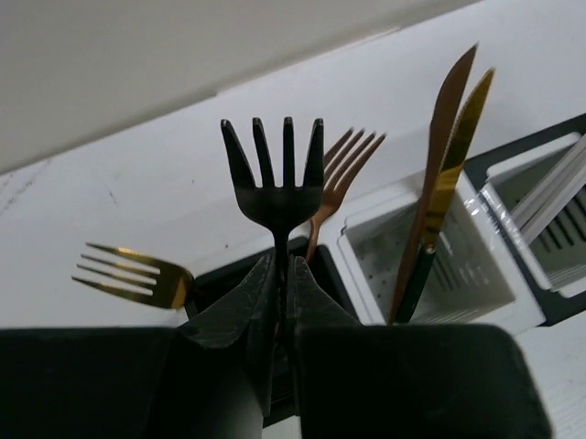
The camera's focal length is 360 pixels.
> Which is nearer to the camera, would you say: the spot at <376, 262> or the spot at <254, 196>?
The spot at <254, 196>.
> The spot at <51, 170> is how far from the camera (centimetres)? No need to be exact.
35cm.
> Is the spot at <396, 191> set back farther from the camera than the spot at <113, 102>? (yes/no)
No.
> How long would a straight line from the spot at <254, 196> to the spot at <380, 299> be (centimetres)? No need to be exact.
23cm.
> I want to know how far the spot at <376, 262> is from the spot at <396, 191>. In centimetres, please. No need to be exact.
12cm.
> Range to the spot at <380, 299> (centimetres)? No need to be exact.
31cm.
